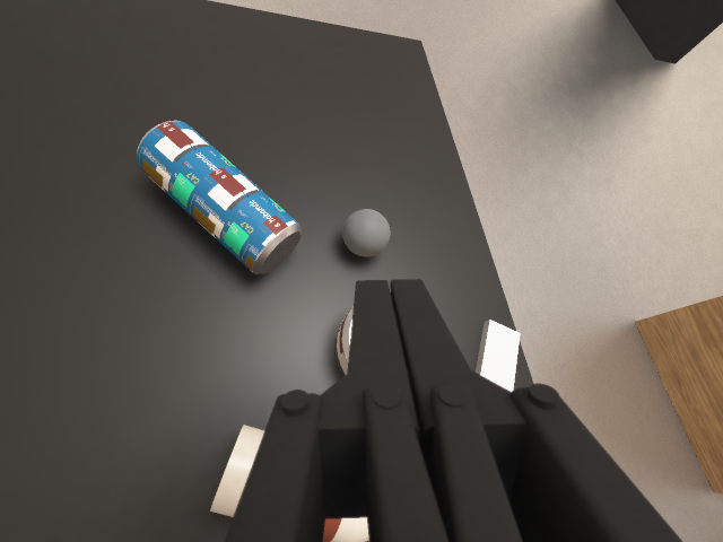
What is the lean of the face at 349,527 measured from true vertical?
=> 60 degrees
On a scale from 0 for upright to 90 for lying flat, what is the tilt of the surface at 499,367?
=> 90 degrees
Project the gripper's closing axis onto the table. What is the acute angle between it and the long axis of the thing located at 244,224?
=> 41 degrees
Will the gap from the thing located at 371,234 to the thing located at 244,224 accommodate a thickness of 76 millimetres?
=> nope
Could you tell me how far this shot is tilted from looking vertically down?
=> 29 degrees
